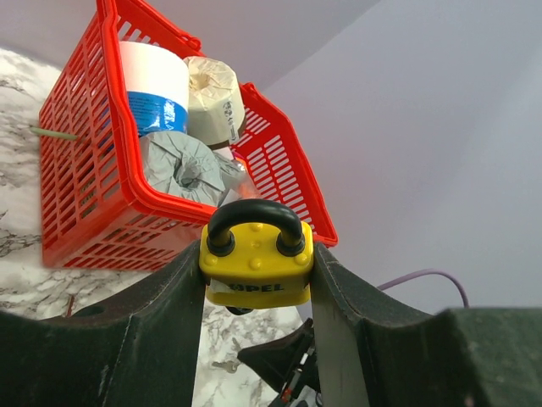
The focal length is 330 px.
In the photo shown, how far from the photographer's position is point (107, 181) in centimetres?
32.9

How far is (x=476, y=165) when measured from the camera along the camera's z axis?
2.363 ft

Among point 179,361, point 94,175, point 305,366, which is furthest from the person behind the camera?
point 305,366

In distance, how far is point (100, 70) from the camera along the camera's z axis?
36.6 centimetres

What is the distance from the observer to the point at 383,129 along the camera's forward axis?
0.812 meters

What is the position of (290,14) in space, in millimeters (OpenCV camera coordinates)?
(39, -427, 730)

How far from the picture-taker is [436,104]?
756 mm

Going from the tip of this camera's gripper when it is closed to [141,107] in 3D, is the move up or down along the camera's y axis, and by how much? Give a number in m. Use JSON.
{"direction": "up", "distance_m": 0.130}

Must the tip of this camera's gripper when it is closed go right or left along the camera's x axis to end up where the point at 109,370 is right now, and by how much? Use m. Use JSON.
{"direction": "left", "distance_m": 0.023}

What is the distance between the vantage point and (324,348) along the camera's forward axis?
100 millimetres

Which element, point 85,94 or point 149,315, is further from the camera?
point 85,94

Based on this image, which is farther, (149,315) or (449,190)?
(449,190)

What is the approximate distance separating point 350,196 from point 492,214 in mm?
314

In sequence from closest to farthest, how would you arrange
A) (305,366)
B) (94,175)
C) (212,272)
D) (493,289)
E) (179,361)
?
(179,361) → (212,272) → (94,175) → (305,366) → (493,289)

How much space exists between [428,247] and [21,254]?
0.762 metres

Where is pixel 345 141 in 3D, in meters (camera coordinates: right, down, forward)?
(0.186, -0.171, 0.857)

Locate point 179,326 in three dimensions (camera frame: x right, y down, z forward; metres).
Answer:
(-0.028, 0.035, 0.098)

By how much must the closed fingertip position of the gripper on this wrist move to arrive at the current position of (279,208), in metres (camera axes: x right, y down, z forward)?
(0.008, -0.019, -0.043)

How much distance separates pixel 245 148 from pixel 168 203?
48.6 cm

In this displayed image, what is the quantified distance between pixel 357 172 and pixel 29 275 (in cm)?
69.8

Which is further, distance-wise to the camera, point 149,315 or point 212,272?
point 212,272

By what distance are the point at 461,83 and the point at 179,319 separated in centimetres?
83.5

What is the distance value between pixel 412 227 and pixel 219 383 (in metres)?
0.537

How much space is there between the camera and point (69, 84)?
1.410 feet

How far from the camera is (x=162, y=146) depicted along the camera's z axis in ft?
1.119

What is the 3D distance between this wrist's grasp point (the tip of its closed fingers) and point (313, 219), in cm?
51.5

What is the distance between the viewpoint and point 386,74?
80.7cm
